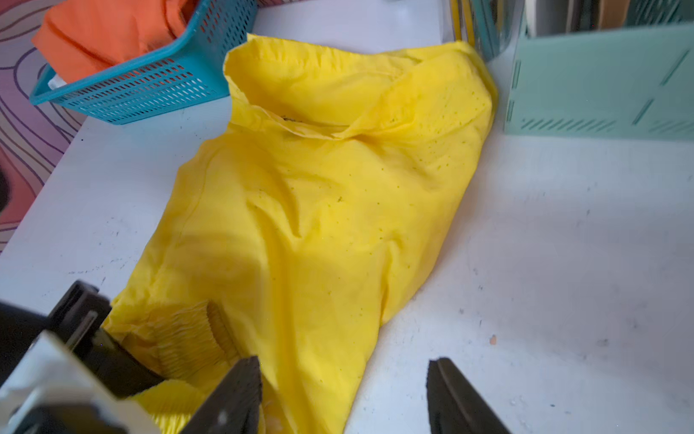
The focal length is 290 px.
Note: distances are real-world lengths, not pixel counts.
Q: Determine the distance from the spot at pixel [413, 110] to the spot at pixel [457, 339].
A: Approximately 18.7 cm.
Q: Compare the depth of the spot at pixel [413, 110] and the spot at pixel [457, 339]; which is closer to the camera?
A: The spot at pixel [457, 339].
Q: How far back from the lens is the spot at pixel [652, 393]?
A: Approximately 16.7 cm.
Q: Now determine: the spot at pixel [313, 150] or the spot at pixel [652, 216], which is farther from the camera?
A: The spot at pixel [313, 150].
